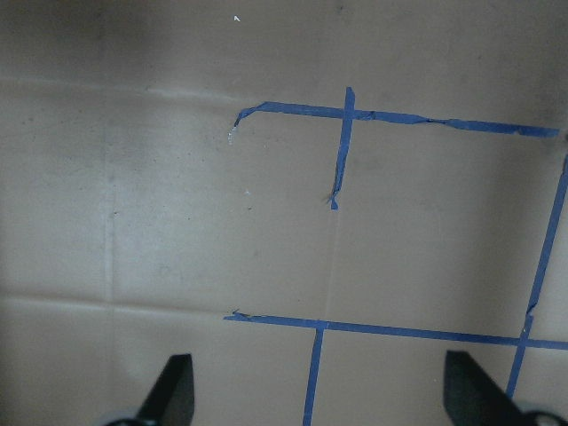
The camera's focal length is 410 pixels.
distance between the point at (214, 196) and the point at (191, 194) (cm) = 2.5
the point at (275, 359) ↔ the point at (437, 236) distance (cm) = 23.7
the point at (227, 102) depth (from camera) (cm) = 42.4
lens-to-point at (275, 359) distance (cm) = 49.4
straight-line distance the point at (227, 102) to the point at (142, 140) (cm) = 9.9
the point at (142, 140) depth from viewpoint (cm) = 43.5
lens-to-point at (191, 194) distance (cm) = 44.8
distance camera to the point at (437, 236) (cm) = 45.5
